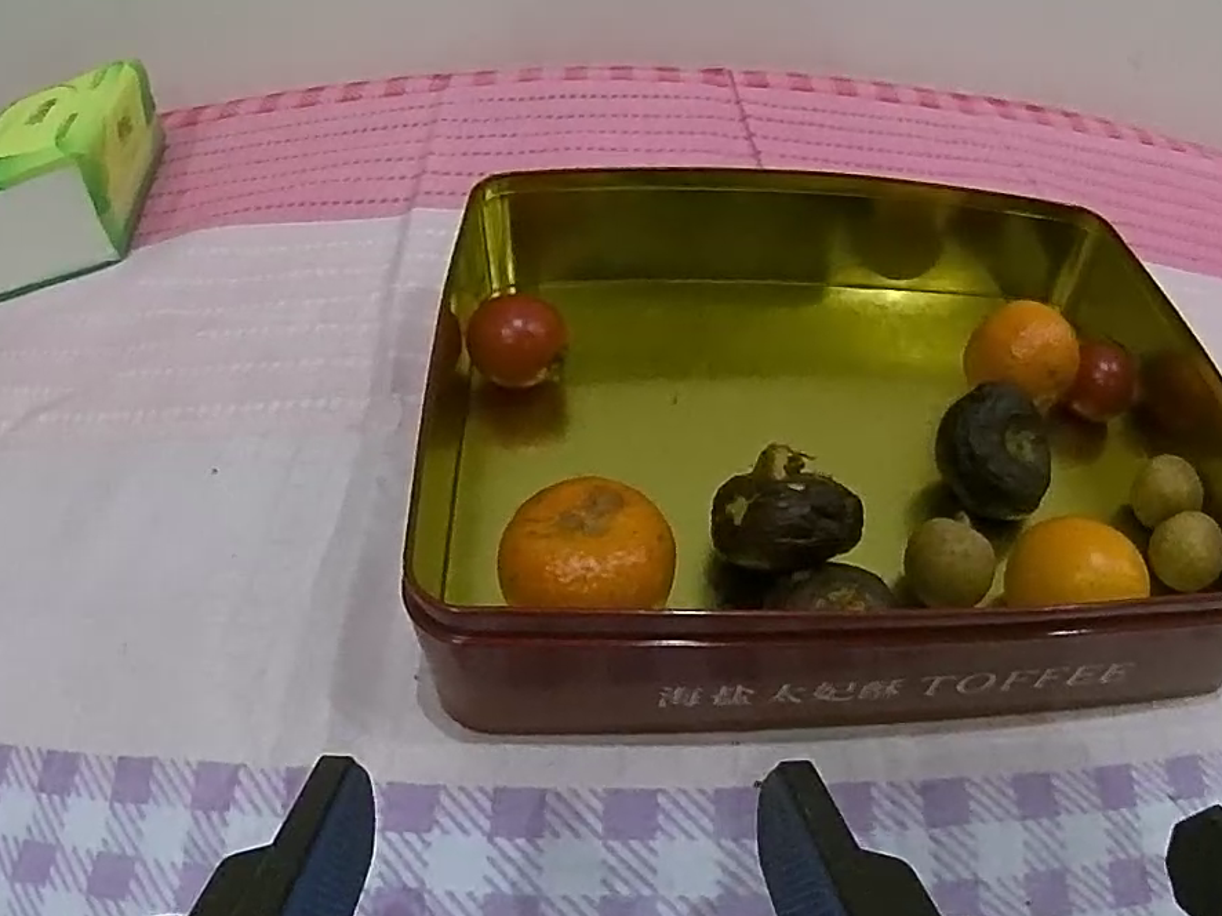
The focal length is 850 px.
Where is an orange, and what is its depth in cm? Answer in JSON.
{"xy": [584, 545], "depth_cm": 19.1}
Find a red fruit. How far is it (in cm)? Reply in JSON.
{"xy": [515, 333], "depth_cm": 24.9}
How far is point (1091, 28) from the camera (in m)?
0.36
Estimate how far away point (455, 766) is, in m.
0.20
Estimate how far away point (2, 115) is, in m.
0.33
